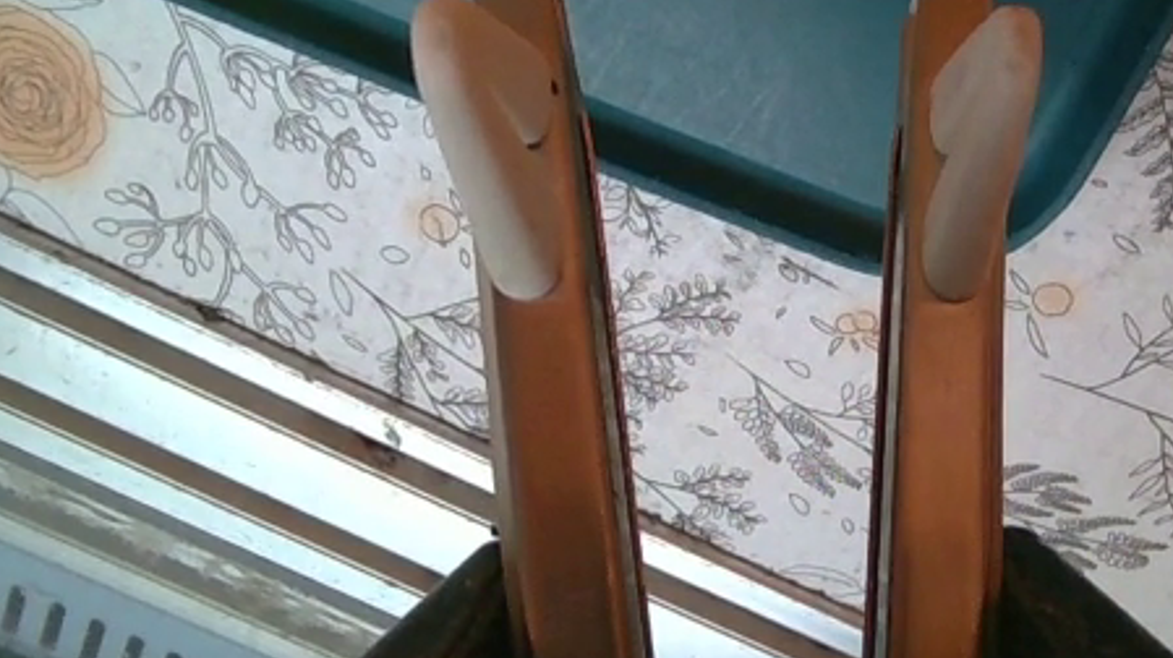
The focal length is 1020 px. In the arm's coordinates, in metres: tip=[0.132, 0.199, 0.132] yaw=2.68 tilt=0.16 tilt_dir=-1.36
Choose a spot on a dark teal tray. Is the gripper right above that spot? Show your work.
Dark teal tray: pixel (740, 95)
Going straight down, the gripper lands at: (806, 200)
Gap right in the image ~ -0.013 m
Gap up in the image ~ 0.021 m
Image right, in the arm's axes = (cos(yaw), sin(yaw)) = (cos(2.68), sin(2.68)) = (-0.895, 0.445)
Image up, in the arm's axes = (-sin(yaw), cos(yaw)) = (-0.445, -0.895)
Move = gap right * image right + gap up * image up = -0.013 * (-0.895, 0.445) + 0.021 * (-0.445, -0.895) = (0.002, -0.025) m
Goal = tip + move = (0.132, 0.199) + (0.002, -0.025) = (0.134, 0.174) m
Distance to move = sqrt(0.002**2 + (-0.025)**2) = 0.025 m
Lined up (within 0.02 m)? 0.025 >= 0.02, so no
